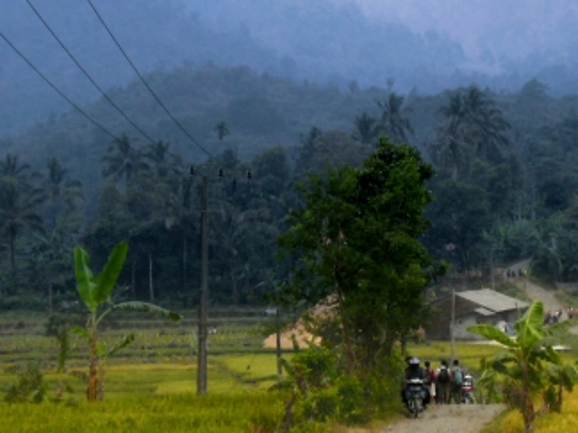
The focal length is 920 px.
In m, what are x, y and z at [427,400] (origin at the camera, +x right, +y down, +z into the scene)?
(3.09, 4.10, 20.34)

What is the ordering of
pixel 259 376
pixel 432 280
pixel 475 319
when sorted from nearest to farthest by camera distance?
pixel 432 280
pixel 259 376
pixel 475 319

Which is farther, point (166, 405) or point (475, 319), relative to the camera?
point (475, 319)

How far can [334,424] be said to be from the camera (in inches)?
626

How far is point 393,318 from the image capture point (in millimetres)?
20142

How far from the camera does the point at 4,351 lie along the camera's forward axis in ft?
162

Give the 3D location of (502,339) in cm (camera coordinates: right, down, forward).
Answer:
(314, 182, 1334)

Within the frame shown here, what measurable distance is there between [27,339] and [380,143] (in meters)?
39.1

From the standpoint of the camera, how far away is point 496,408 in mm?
21299

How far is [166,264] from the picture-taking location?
7980cm

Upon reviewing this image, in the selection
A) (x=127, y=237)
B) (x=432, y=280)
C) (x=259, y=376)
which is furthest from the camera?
(x=127, y=237)

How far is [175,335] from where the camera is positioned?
5946cm

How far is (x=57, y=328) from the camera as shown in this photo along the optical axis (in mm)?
53779

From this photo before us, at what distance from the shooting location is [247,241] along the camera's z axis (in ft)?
253

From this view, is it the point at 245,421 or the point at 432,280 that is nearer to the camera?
the point at 245,421

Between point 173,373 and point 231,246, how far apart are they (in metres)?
36.1

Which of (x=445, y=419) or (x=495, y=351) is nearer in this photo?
(x=445, y=419)

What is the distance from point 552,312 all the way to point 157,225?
115 ft

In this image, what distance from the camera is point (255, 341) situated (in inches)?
2141

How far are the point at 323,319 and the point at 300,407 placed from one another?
740cm

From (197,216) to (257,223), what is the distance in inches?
201

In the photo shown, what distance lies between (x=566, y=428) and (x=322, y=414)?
5.83 m

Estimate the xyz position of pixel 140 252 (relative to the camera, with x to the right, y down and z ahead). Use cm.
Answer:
(-1248, 305, 7985)
